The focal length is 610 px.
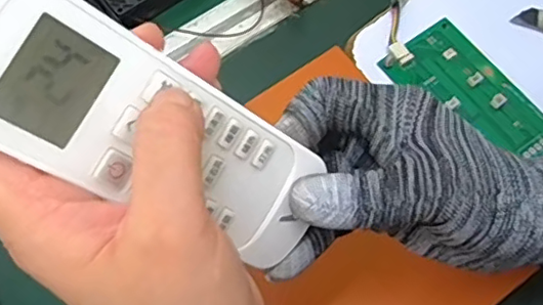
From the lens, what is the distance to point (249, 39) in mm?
468

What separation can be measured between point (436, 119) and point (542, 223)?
0.063m

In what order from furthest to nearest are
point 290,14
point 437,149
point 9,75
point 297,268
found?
point 290,14 > point 297,268 > point 437,149 > point 9,75

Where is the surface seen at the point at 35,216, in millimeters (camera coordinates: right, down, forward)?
(-75, 20, 197)

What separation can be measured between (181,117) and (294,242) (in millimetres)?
95

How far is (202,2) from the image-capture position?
52.1cm

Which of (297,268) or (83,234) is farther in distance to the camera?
(297,268)

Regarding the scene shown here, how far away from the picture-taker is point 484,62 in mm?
423

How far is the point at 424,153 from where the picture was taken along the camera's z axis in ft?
0.819

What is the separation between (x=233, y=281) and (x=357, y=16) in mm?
364

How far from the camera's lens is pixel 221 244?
0.194 m

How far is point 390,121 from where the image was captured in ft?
0.873

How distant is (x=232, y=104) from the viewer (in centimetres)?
23.6

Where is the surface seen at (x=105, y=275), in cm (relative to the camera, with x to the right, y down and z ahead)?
(-5.1, 3.8, 19.0)

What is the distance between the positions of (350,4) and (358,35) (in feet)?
0.240

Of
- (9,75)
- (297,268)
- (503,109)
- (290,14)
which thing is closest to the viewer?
(9,75)

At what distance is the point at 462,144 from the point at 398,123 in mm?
29

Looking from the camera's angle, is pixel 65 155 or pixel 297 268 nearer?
pixel 65 155

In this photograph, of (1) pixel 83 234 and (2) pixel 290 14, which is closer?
(1) pixel 83 234

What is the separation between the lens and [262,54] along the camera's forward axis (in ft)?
1.724

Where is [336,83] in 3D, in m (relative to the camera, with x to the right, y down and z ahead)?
(0.030, -0.032, 0.278)

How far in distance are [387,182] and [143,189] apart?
0.344ft

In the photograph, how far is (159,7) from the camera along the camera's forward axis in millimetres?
482
